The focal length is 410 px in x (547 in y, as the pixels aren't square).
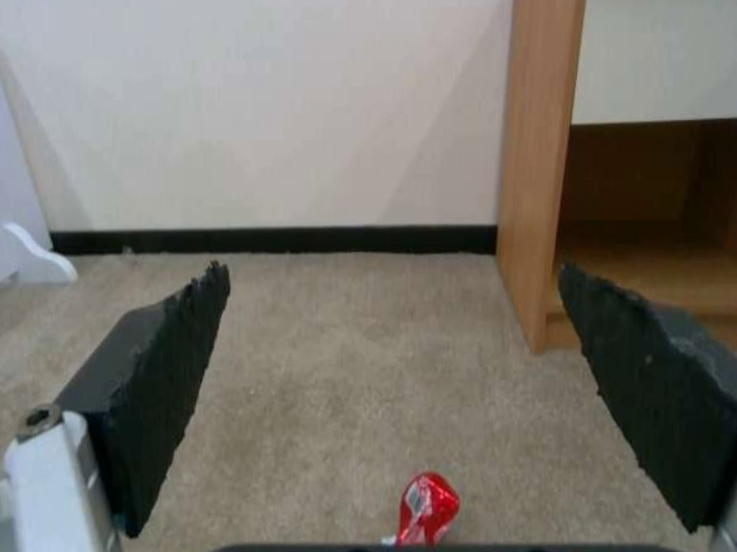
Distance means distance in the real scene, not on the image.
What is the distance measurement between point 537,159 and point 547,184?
5.3 centimetres

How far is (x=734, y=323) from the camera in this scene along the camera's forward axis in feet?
2.051

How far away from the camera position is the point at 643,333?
92 millimetres

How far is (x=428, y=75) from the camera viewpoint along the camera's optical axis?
83.5cm

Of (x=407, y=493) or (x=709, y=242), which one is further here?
(x=709, y=242)

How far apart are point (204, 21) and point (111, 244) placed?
501 millimetres

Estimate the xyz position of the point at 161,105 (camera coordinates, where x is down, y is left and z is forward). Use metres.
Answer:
(-0.288, 0.465, 0.905)

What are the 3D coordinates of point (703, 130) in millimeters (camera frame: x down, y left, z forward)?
(-215, -658, 802)

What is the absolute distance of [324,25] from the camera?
81.9cm

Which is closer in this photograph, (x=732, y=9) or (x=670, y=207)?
(x=732, y=9)

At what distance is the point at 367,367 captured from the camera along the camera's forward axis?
25.94 inches

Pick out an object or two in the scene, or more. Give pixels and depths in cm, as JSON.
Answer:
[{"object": "can", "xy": [426, 506], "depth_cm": 40.4}]

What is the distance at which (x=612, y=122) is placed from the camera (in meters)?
0.535

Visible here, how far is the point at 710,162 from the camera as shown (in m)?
0.785

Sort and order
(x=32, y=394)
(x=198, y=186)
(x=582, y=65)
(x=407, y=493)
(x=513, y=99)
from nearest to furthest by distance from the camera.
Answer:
(x=407, y=493) → (x=582, y=65) → (x=32, y=394) → (x=513, y=99) → (x=198, y=186)

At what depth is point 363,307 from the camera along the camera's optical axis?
79.8cm

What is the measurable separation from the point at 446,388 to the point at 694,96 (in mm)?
430

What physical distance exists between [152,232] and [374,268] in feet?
1.862
